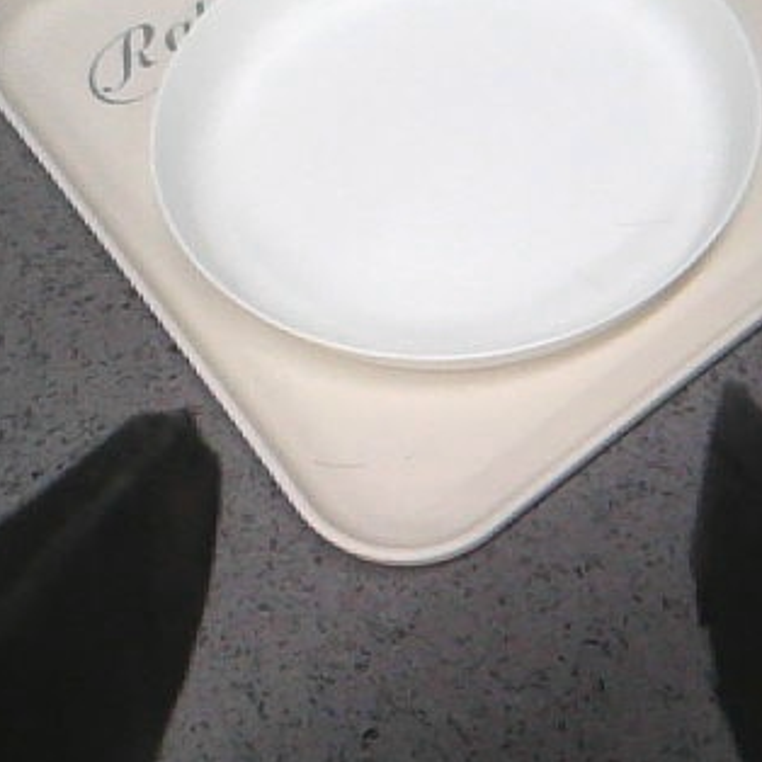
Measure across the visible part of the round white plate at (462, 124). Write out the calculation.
Physical size ~ 18.3 cm
Edge pixels: (154, 133), (758, 133)
Size in the image = 758 - 154 = 604 px
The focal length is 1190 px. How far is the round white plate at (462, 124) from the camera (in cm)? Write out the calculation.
Distance from the camera = focal length * physical size / size in the image = 1190 * 18.3 / 604 = 36.1 cm
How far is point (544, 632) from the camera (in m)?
0.285
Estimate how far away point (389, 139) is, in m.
0.378
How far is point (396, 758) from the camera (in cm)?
27.1
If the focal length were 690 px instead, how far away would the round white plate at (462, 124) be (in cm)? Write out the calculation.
Distance from the camera = focal length * physical size / size in the image = 690 * 18.3 / 604 = 20.9 cm
